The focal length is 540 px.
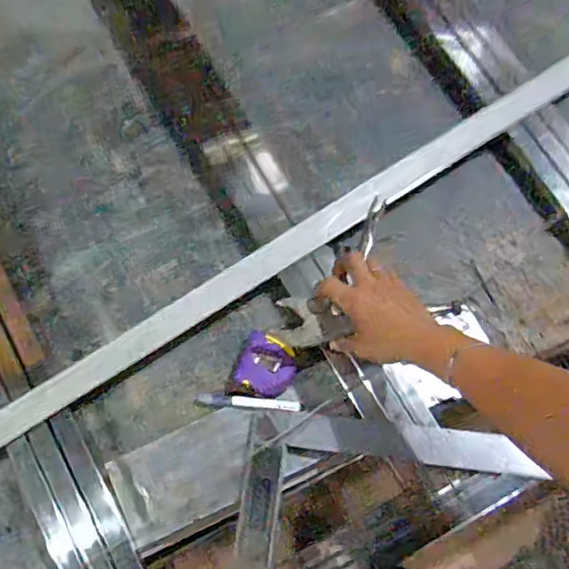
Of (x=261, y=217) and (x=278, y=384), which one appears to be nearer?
(x=278, y=384)

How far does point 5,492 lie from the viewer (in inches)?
23.63

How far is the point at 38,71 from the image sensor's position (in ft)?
2.819

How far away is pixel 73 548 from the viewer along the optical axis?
56.7 centimetres

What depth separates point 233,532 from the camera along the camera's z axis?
0.593 m

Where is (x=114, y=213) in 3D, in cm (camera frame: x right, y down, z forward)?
(-23.8, -9.4, 77.1)

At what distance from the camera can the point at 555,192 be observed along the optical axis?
776 millimetres

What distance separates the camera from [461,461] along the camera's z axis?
24.43 inches

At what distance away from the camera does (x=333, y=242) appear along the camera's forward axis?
0.697 m

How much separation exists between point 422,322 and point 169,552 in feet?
1.269

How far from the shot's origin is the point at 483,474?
0.611 metres

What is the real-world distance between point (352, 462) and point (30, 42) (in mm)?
784

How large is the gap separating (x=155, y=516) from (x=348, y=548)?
231mm

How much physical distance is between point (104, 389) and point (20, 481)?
0.474ft

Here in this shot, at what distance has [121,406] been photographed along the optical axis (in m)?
0.656

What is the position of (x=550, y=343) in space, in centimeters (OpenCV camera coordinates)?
(34.7, 8.2, 71.3)

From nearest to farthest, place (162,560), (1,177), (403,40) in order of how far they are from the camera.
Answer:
(162,560) < (1,177) < (403,40)

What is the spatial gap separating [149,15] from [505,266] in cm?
64.7

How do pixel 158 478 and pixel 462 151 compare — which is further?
pixel 462 151

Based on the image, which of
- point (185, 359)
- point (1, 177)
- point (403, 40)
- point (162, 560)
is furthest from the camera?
point (403, 40)

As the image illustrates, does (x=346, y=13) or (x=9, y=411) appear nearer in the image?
(x=9, y=411)

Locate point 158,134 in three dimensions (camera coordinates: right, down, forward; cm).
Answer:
(-18.4, -21.0, 81.7)

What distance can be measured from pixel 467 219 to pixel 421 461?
351 mm
